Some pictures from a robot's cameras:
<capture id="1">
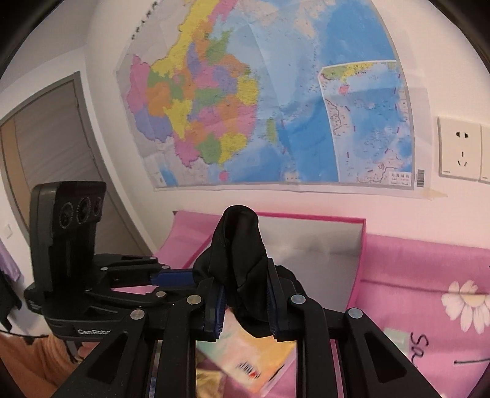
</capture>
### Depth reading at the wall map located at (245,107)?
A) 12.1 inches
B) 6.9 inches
A) 12.1 inches

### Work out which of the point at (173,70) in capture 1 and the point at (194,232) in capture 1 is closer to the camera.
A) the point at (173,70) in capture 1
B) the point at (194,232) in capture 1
A) the point at (173,70) in capture 1

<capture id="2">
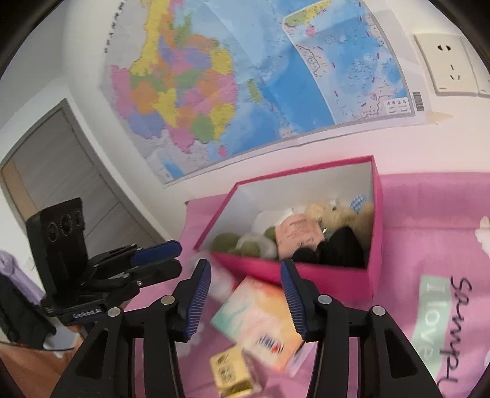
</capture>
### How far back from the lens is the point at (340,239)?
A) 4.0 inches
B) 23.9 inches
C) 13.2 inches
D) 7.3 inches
D) 7.3 inches

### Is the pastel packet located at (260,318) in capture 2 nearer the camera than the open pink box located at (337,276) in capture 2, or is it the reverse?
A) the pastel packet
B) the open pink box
B) the open pink box

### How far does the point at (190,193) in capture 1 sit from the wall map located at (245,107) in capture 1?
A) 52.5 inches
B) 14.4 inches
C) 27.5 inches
B) 14.4 inches

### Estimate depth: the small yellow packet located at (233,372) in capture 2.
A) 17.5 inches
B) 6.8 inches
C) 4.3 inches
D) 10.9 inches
B) 6.8 inches

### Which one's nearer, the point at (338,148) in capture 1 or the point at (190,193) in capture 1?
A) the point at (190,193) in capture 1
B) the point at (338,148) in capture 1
B) the point at (338,148) in capture 1

